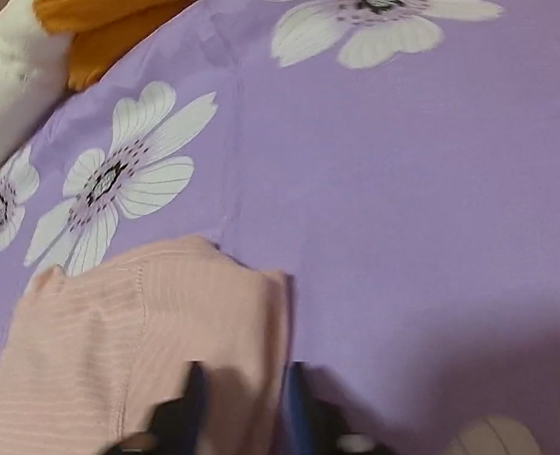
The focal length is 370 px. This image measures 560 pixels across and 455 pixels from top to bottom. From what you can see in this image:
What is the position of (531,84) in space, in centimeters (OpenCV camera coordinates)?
(15.8, -9.6, 17.9)

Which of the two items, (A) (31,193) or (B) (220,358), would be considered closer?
(B) (220,358)

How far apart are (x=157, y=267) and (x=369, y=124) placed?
0.483ft

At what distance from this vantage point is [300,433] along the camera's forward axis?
0.085 meters

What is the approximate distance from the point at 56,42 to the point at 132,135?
0.573 feet

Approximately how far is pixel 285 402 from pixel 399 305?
58 millimetres

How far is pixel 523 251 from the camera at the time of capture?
12.6 centimetres

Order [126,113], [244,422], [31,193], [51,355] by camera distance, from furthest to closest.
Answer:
1. [31,193]
2. [126,113]
3. [51,355]
4. [244,422]

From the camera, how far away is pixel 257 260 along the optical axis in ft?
0.601

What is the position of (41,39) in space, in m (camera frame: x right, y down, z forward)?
(-0.275, -0.242, 0.335)

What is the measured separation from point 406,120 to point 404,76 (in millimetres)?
53

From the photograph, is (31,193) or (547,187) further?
(31,193)

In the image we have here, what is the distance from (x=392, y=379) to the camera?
11.9cm

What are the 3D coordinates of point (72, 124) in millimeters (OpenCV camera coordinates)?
(-259, -141, 407)

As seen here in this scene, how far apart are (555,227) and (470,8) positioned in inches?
9.96

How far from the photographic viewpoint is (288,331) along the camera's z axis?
15.0cm

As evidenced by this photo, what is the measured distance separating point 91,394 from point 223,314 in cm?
7.1

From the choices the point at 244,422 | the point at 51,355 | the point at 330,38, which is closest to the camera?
the point at 244,422

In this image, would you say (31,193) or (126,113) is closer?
(126,113)

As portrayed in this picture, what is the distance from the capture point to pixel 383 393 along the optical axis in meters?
0.117

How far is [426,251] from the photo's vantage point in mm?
147

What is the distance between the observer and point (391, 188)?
176 mm

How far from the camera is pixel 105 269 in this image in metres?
0.186
